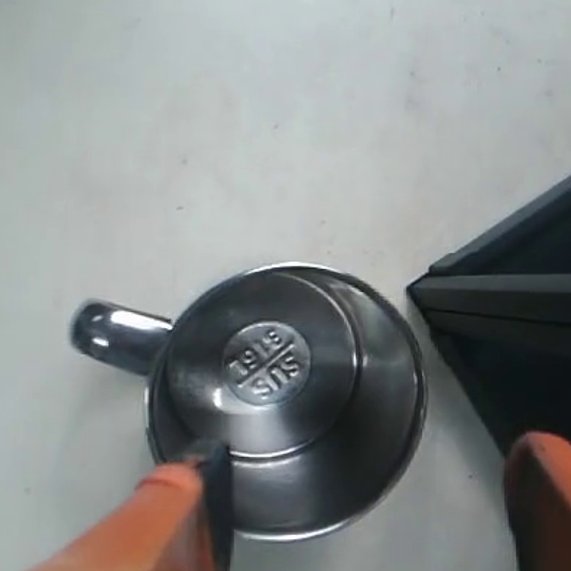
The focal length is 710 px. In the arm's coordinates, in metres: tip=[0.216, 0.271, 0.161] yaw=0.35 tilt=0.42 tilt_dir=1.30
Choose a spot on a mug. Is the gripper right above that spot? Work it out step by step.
Mug: pixel (286, 395)
Where the gripper would land: (270, 370)
Gap right in the image: about 0.007 m
Gap up in the image: about -0.010 m
Image right, in the arm's axes = (cos(yaw), sin(yaw)) = (cos(0.35), sin(0.35)) = (0.939, 0.343)
Image up, in the arm's axes = (-sin(yaw), cos(yaw)) = (-0.343, 0.939)
Move = gap right * image right + gap up * image up = 0.007 * (0.939, 0.343) + (-0.010) * (-0.343, 0.939) = (0.010, -0.007) m
Target = tip + move = (0.216, 0.271) + (0.010, -0.007) = (0.226, 0.264) m
Length of the move = sqrt(0.010^2 + (-0.007)^2) = 0.012 m
Lined up (within 0.02 m)? 0.012 < 0.02, so yes
